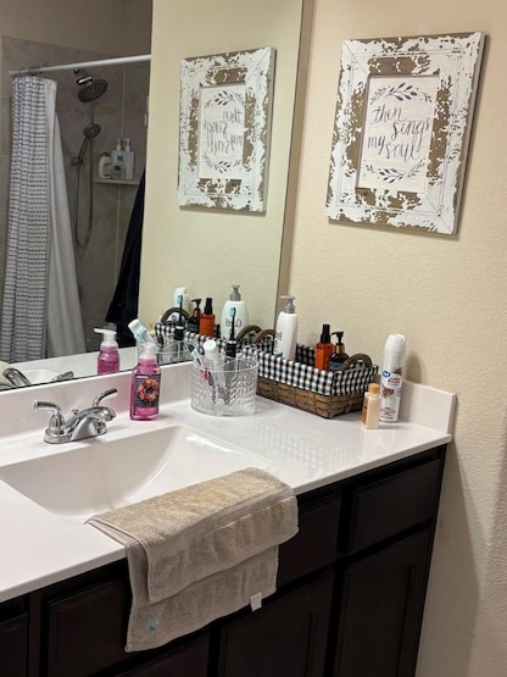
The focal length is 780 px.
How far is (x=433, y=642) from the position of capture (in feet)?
6.75

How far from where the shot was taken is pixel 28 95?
1595mm

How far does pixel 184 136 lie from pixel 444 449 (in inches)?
40.1

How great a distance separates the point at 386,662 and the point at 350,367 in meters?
0.74

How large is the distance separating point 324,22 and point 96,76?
2.30 ft

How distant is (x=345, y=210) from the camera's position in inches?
82.3

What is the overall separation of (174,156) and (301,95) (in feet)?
1.38

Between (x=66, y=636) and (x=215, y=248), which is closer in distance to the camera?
(x=66, y=636)

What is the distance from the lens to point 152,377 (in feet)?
6.06

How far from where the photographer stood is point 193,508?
1347 millimetres

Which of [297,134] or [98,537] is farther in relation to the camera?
[297,134]

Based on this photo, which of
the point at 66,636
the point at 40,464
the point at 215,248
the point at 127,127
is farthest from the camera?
the point at 215,248

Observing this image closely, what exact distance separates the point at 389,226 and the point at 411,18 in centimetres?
50

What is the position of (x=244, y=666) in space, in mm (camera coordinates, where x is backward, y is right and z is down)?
(-1528, -18, 638)

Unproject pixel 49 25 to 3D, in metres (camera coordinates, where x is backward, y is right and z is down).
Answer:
(-1.60, -0.42, -0.65)

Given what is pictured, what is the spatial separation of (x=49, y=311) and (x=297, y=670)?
95 centimetres

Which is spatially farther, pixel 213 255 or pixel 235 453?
pixel 213 255

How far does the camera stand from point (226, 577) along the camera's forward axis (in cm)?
140

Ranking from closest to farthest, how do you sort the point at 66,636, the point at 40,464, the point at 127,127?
the point at 66,636
the point at 40,464
the point at 127,127

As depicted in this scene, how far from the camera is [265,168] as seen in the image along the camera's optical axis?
2.16m

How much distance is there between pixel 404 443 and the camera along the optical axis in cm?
185

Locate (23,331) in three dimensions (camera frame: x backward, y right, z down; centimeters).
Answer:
(-170, -51, -2)

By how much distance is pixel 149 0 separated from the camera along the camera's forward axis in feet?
5.88
